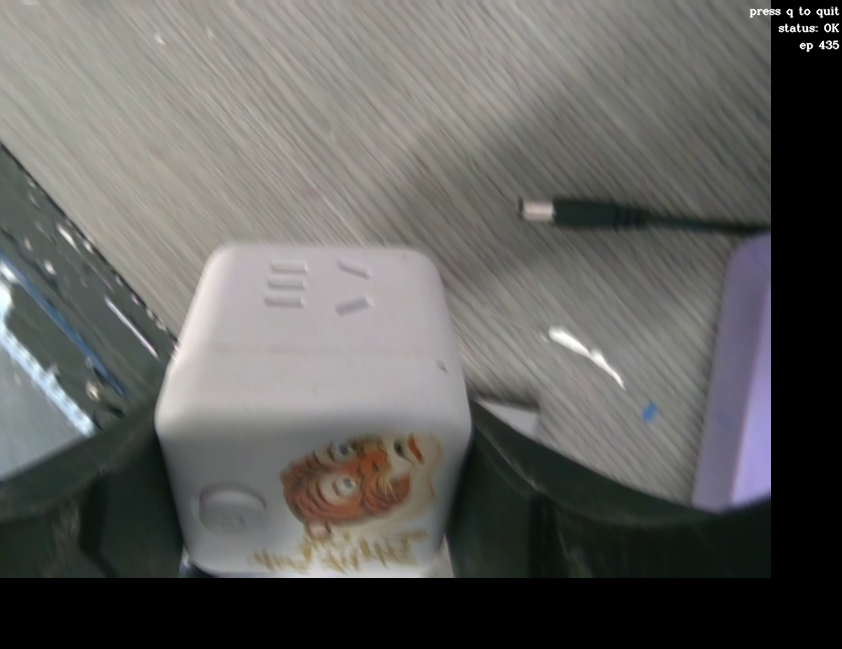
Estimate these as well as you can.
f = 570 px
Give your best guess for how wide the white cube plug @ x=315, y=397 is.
Just about 5.4 centimetres.
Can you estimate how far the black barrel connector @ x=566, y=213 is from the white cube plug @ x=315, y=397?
About 10.4 centimetres apart.
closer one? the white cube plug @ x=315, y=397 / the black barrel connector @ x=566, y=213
Closer: the white cube plug
